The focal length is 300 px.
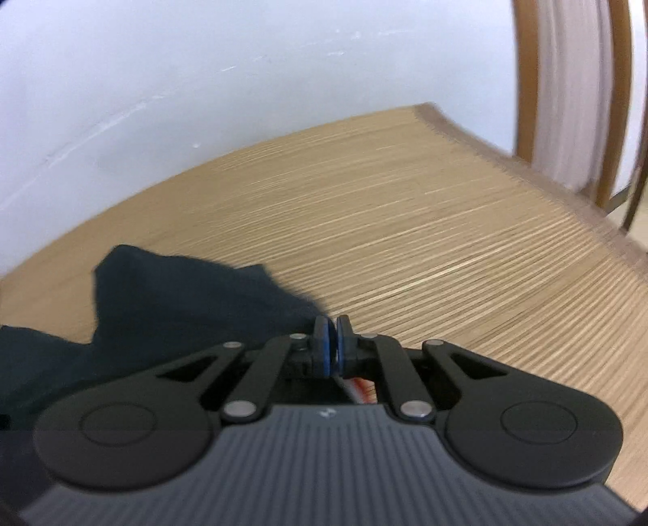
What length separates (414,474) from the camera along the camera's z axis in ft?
0.150

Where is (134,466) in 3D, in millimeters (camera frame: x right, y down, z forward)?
(-39, 39, 41)

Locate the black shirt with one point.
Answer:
[182, 300]

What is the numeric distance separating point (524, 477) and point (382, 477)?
0.029 m

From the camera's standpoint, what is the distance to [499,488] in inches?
1.53

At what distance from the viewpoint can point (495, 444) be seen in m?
0.049

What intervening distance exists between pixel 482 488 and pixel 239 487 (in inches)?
1.74

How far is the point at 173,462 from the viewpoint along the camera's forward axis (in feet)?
0.148

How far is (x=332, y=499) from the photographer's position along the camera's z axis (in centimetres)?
4.1

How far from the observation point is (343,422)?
0.061 metres

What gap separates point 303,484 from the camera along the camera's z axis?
44mm

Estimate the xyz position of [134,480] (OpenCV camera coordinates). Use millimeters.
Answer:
(-37, 40, 38)

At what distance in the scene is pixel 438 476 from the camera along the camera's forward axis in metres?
0.044

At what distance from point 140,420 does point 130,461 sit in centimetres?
1.4

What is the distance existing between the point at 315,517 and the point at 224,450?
0.024 metres
